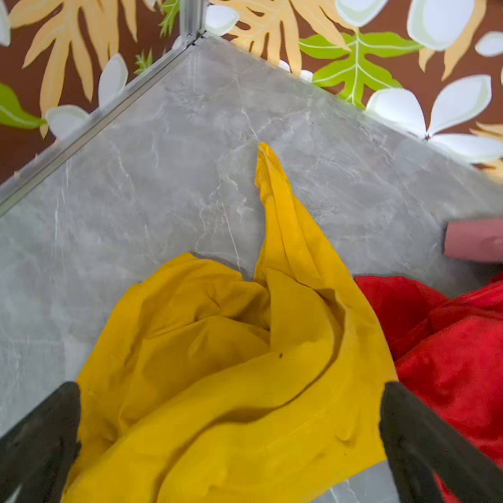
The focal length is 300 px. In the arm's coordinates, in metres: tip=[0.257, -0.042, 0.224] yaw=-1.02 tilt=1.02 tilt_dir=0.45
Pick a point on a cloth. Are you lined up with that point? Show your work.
Cloth: pixel (232, 380)
Spot straight below the gripper: (199, 415)
Offset right in the image ~ 0.019 m
Offset up in the image ~ 0.017 m
Image right, in the arm's axes = (cos(yaw), sin(yaw)) = (cos(-1.02), sin(-1.02)) = (0.523, -0.852)
Image up, in the arm's axes = (-sin(yaw), cos(yaw)) = (0.852, 0.523)
Move = offset right * image right + offset up * image up = 0.019 * (0.523, -0.852) + 0.017 * (0.852, 0.523) = (0.024, -0.007) m
Goal = tip + move = (0.257, -0.042) + (0.024, -0.007) = (0.281, -0.049) m
Length of the move = sqrt(0.024**2 + (-0.007)**2) = 0.025 m
Lined up (within 0.02 m)? 0.025 >= 0.02, so no
